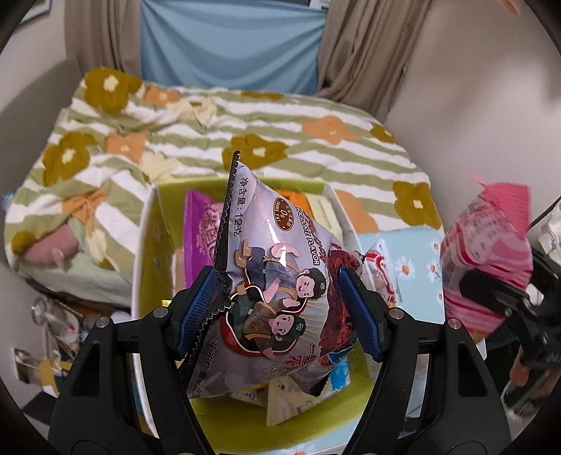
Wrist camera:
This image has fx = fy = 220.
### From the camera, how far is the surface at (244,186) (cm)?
8.9 cm

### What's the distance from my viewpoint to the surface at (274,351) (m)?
0.074 m

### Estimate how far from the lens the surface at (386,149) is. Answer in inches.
38.6 in

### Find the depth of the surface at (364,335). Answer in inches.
2.9 in

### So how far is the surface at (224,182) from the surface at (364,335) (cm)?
24.0 cm

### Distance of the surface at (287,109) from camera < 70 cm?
No

